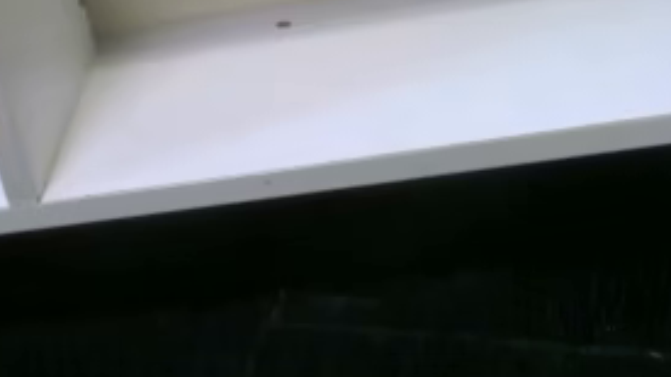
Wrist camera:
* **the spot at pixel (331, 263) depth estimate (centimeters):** 40.4
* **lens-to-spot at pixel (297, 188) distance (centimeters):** 31.7
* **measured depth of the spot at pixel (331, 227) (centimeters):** 43.1
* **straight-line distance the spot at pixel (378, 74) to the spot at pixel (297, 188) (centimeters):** 9.2
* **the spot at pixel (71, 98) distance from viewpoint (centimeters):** 38.0
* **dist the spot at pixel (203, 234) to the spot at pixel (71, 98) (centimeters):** 10.5
